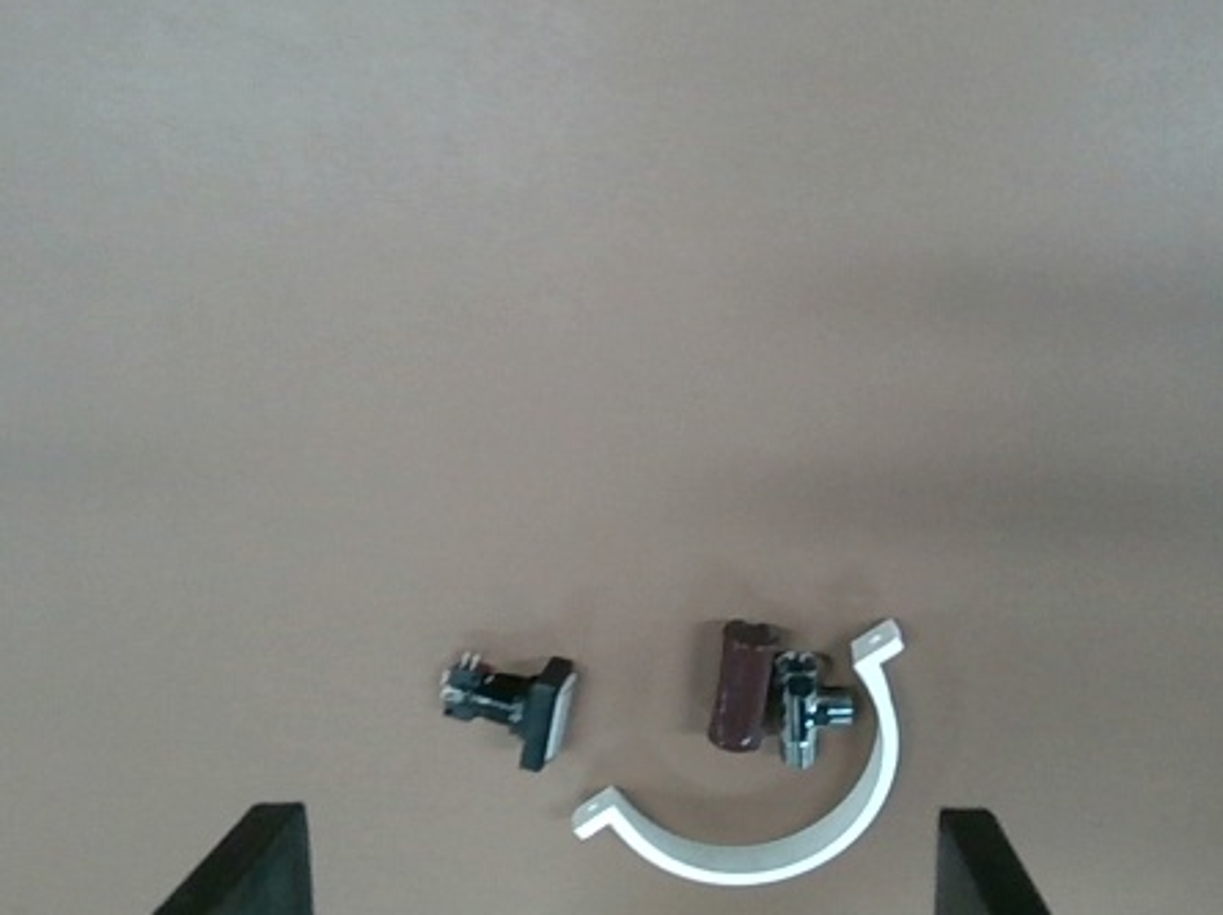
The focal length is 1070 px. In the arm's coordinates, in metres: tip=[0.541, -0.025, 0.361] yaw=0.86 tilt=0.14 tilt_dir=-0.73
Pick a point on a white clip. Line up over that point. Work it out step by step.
White clip: at (746, 864)
Spot straight below the gripper: (670, 421)
Offset right in the picture ≈ 0.037 m
Offset up in the picture ≈ -0.240 m
Picture right, in the arm's axes = (cos(yaw), sin(yaw)) = (cos(0.86), sin(0.86)) = (0.652, 0.758)
Picture up, in the arm's axes = (-sin(yaw), cos(yaw)) = (-0.758, 0.652)
Move = offset right * picture right + offset up * picture up = 0.037 * (0.652, 0.758) + (-0.240) * (-0.758, 0.652) = (0.206, -0.128) m
New position = tip + move = (0.541, -0.025) + (0.206, -0.128) = (0.747, -0.153) m
Distance to move = sqrt(0.206^2 + (-0.128)^2) = 0.243 m
Already lined up (within 0.02 m)? 0.243 >= 0.02, so no
